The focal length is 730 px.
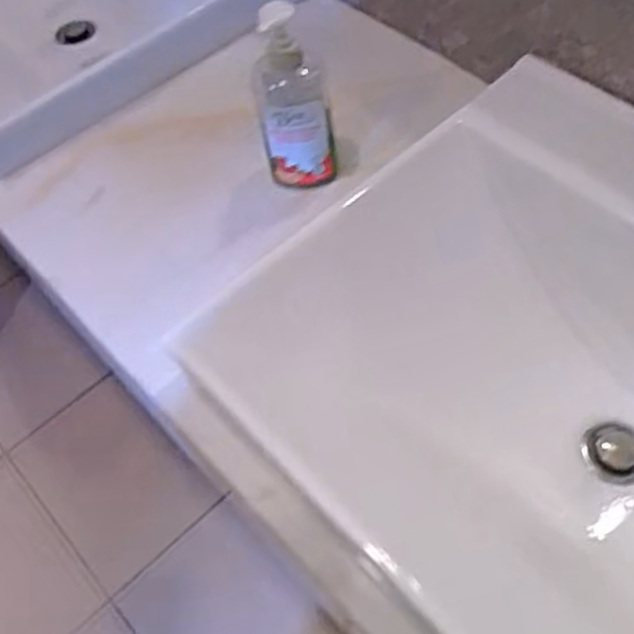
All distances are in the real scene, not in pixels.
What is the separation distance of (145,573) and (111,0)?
1015mm

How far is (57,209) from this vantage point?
32.11 inches

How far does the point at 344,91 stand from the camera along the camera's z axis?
34.23 inches

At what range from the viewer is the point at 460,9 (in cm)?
79.5

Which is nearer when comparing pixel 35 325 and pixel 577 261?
pixel 577 261

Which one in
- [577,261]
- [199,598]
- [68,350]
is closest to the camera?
[577,261]

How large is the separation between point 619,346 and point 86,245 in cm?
54.7

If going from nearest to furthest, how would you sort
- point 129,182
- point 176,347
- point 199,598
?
point 176,347 → point 129,182 → point 199,598

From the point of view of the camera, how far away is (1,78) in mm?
1129

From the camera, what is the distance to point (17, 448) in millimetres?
1606

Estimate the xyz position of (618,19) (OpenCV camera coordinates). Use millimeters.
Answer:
(276, -272, 643)

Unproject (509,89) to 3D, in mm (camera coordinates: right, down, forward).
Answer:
(197, -233, 728)

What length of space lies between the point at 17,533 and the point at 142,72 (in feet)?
3.54

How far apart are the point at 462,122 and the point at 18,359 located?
1.30 metres

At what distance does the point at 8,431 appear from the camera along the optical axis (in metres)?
1.62

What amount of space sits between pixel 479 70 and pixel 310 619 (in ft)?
3.23

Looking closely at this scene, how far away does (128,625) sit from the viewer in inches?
53.12

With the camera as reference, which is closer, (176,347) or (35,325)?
(176,347)

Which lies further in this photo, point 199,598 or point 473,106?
point 199,598

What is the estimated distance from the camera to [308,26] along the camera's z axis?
0.98m

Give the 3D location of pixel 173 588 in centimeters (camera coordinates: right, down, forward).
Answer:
(-26.3, 49.6, 138.0)

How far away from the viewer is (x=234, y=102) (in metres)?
0.89

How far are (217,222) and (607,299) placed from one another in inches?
15.64
